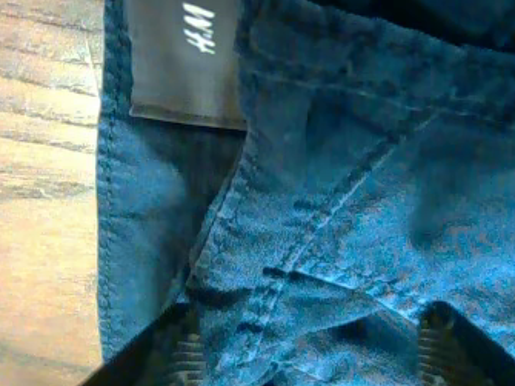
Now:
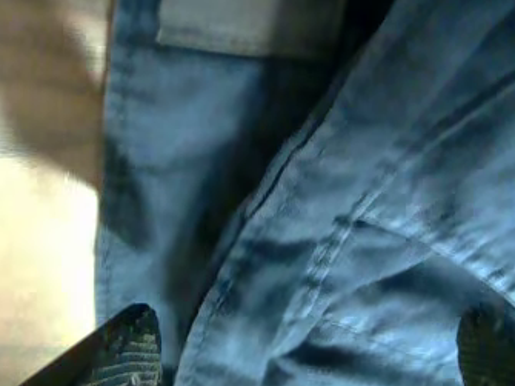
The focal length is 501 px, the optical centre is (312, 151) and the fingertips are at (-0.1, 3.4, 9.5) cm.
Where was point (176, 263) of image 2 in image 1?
[158, 297]
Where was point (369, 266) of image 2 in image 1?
[312, 316]
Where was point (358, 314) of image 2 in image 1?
[315, 362]
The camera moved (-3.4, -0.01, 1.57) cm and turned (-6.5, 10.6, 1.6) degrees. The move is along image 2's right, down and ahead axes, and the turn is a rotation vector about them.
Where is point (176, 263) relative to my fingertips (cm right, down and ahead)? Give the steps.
Same point in image 1: (158, 297)
Lens distortion: small
With the camera's turn undone = (158, 297) rotated by (6.5, -10.6, -1.6) degrees = (59, 251)
Disparity in x = 59 - 176 = -117 px
Pixels from centre = 59 - 312 = -253 px
Depth = (focal length * move right - pixels from centre * move ahead) / disparity = (501 * (-3.4) - (-253) * 1.57) / (-117) = (-1703.4 - (-397.21)) / (-117) = -1306.19 / (-117) = 11.2 cm
Right of the camera = (x - centre x) * depth / focal length = (176 - 312) * 11.2 / 501 = -3.0 cm
Down from the camera = (y - centre y) * depth / focal length = (263 - 151) * 11.2 / 501 = 2.5 cm
From the fingertips = (right, down, depth) - fingertips = (-3.0, 2.5, 11.2) - (-0.1, 3.4, 9.5) = (-2.9, -0.9, 1.7) cm
Is that point where the fingertips would close? no
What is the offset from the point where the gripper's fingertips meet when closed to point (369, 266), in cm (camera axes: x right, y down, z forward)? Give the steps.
Same point in image 1: (312, 316)
Lens distortion: small
With the camera's turn undone = (312, 316) rotated by (6.5, -10.6, -1.6) degrees = (223, 258)
Disparity in x = 223 - 369 = -146 px
Pixels from centre = 223 - 312 = -89 px
Depth = (focal length * move right - pixels from centre * move ahead) / disparity = (501 * (-3.4) - (-89) * 1.57) / (-146) = (-1703.4 - (-139.73)) / (-146) = -1563.67 / (-146) = 10.7 cm
Right of the camera = (x - centre x) * depth / focal length = (369 - 312) * 10.7 / 501 = 1.2 cm
Down from the camera = (y - centre y) * depth / focal length = (266 - 151) * 10.7 / 501 = 2.5 cm
From the fingertips = (right, down, depth) - fingertips = (1.2, 2.5, 10.7) - (-0.1, 3.4, 9.5) = (1.3, -0.9, 1.2) cm
Is that point where the fingertips would close? maybe
